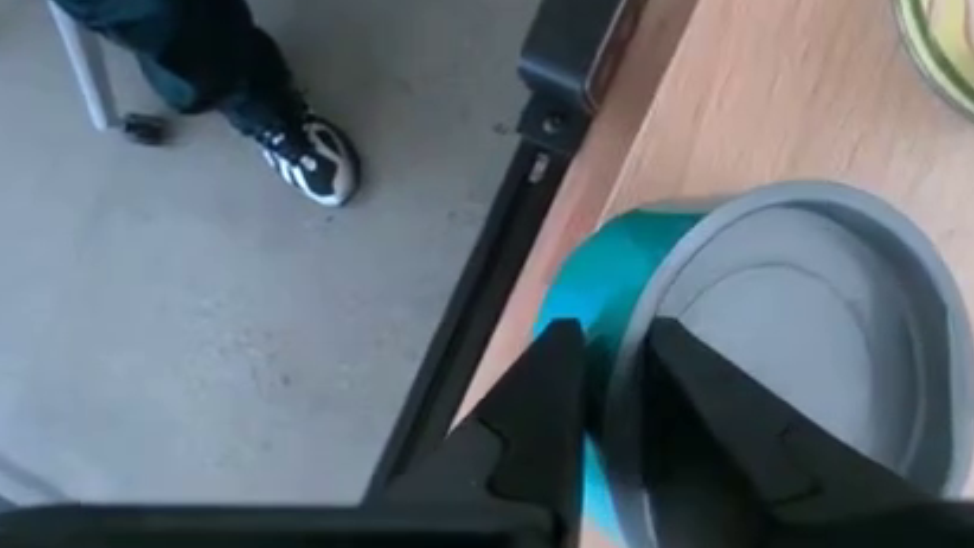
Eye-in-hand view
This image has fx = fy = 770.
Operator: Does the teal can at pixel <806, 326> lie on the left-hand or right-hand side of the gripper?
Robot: Right
